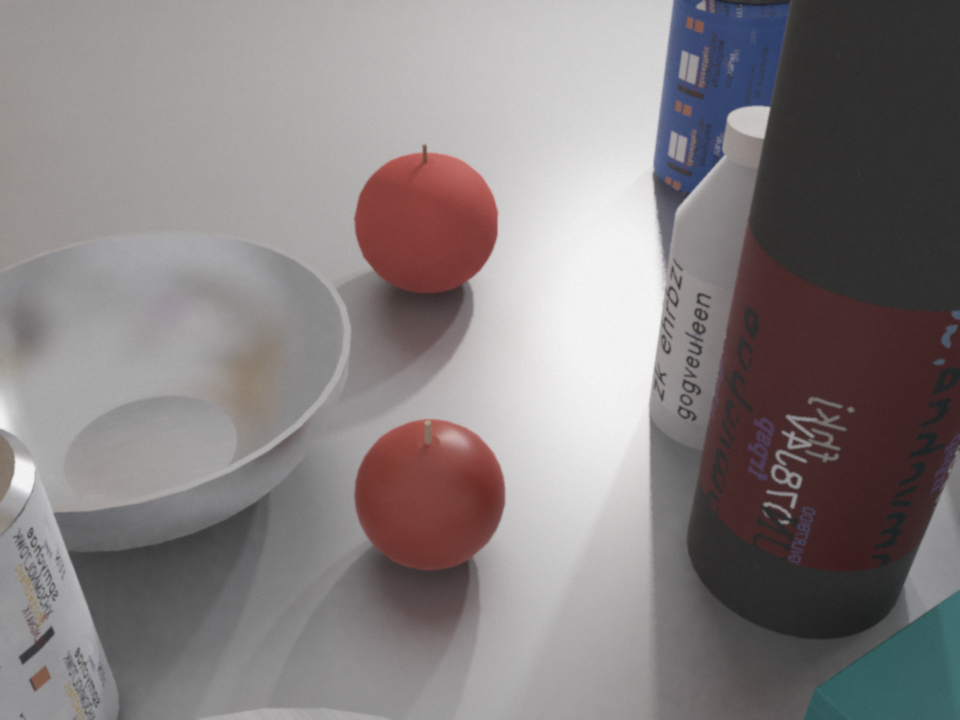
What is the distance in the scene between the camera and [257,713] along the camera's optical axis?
346 mm

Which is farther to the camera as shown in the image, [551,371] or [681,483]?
[551,371]

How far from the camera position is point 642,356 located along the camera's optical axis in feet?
1.734

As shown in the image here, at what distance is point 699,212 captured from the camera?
0.417 m

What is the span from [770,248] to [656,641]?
0.162 m

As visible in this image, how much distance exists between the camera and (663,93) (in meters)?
0.647

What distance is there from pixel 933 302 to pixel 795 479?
0.082m

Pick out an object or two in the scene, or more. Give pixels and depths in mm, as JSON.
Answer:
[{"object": "bowl", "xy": [166, 378], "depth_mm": 502}]

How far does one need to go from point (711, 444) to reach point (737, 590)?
0.059m

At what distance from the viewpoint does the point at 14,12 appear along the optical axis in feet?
3.042

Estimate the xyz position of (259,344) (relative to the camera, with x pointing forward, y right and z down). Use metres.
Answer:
(0.500, -0.109, -0.008)

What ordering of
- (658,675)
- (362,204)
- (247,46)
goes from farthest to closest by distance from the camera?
(247,46), (362,204), (658,675)

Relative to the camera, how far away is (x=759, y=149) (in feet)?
1.290

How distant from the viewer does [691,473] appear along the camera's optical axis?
0.460m

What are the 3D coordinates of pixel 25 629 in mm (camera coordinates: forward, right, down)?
(292, -132, 78)

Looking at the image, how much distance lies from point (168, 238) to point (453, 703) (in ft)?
0.890

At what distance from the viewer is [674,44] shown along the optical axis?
0.619m

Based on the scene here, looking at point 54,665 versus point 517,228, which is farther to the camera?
point 517,228
